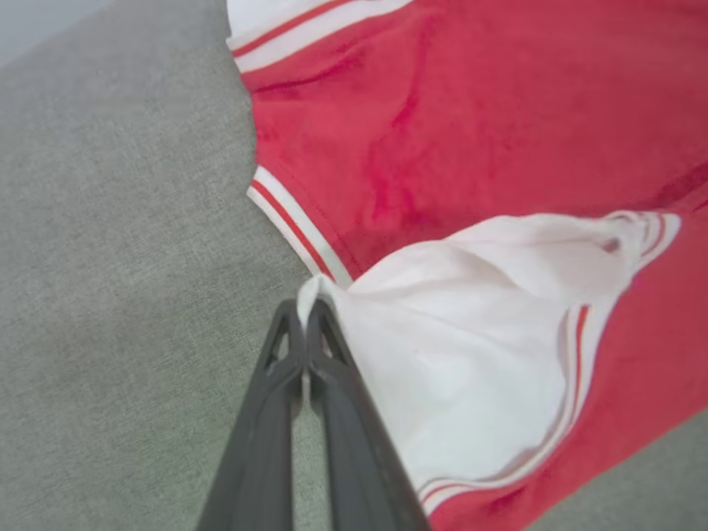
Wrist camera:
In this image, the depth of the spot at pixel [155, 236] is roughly 0.202 m.
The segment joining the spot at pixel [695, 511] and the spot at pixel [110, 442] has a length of 0.291 m.
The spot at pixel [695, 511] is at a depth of 0.179 m.
